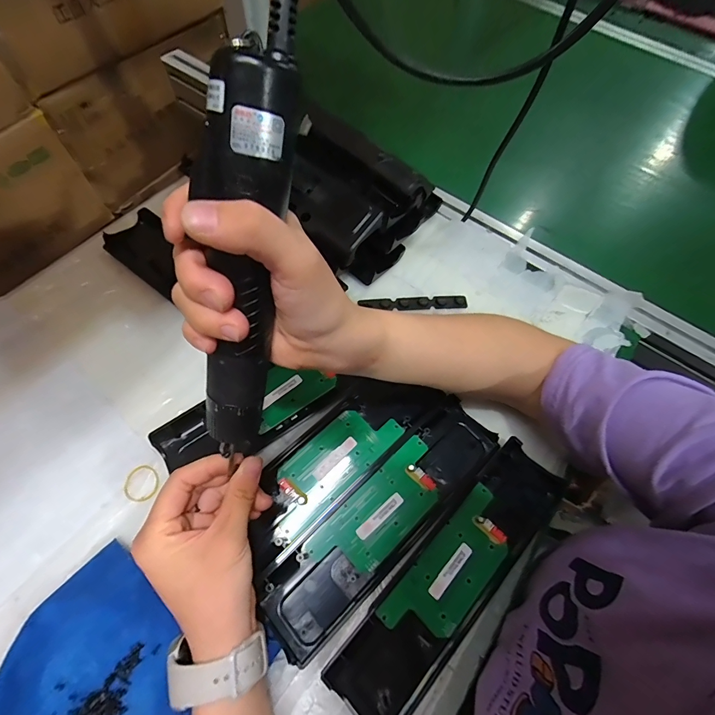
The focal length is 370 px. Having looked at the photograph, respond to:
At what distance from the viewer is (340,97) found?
2.507 feet

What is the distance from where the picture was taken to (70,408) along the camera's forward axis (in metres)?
0.361

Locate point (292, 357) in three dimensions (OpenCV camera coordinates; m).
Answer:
(-0.039, 0.000, 0.221)

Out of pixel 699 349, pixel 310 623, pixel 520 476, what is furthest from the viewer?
pixel 699 349

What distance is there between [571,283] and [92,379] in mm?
546

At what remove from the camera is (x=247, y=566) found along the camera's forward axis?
24.5 cm

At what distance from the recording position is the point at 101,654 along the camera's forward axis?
0.278 m

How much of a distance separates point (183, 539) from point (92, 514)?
0.147m

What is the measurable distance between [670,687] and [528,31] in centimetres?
113.9

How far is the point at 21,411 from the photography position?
0.352 meters

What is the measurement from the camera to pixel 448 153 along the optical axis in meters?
0.597

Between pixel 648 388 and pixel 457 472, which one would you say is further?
pixel 457 472

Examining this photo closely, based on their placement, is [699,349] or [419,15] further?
[419,15]

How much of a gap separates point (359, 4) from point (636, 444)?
3.389 feet

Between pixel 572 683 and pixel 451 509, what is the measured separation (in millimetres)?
134

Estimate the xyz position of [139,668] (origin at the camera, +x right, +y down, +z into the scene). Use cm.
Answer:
(-16.1, 22.9, 27.5)

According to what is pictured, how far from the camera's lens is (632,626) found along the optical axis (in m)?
0.197

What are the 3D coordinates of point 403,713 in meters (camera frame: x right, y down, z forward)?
(0.034, 0.262, 0.275)

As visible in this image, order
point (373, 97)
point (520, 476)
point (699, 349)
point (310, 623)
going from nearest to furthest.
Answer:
point (310, 623)
point (520, 476)
point (699, 349)
point (373, 97)

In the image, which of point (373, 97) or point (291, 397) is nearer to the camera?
point (291, 397)

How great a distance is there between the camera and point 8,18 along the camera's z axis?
640 mm

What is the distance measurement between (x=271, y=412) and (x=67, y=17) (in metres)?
0.881

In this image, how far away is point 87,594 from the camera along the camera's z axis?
0.288 metres
